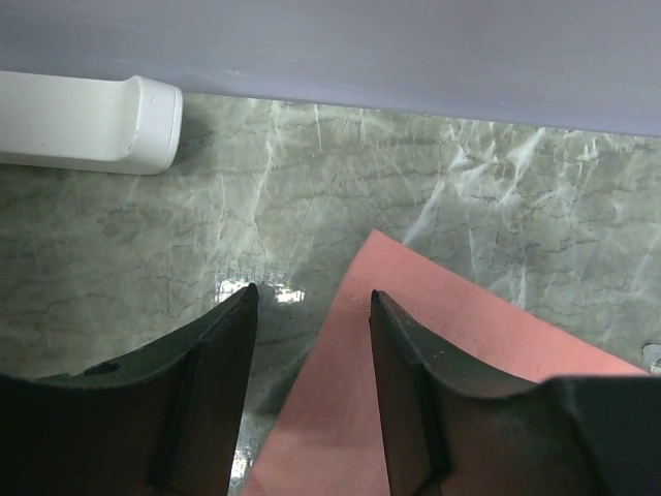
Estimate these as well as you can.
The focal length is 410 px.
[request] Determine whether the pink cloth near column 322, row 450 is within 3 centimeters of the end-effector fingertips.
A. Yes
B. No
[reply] B. No
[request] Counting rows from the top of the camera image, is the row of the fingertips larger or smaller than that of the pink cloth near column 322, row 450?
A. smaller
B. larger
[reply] A. smaller
